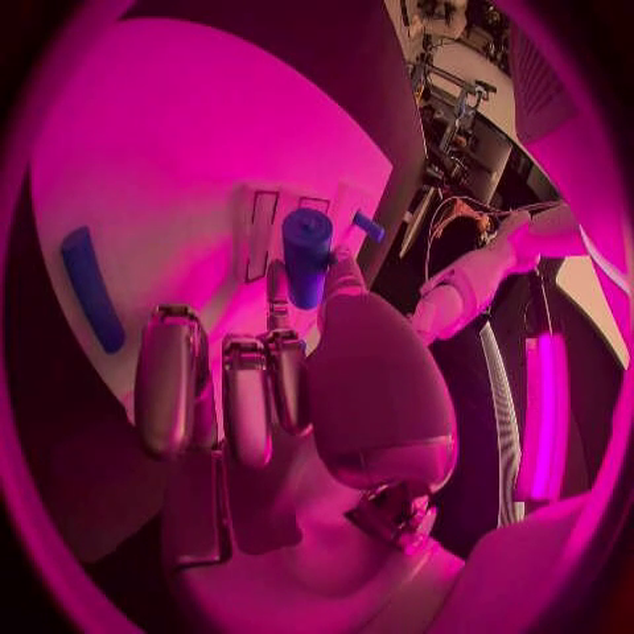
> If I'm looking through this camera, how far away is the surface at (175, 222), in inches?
2.8 inches
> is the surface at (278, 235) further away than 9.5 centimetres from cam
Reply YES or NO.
YES
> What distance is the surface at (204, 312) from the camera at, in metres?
0.118 metres
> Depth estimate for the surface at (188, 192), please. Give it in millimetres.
70 millimetres
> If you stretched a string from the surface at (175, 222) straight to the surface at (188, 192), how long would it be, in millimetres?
15 millimetres
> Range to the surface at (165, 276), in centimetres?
8.1 centimetres
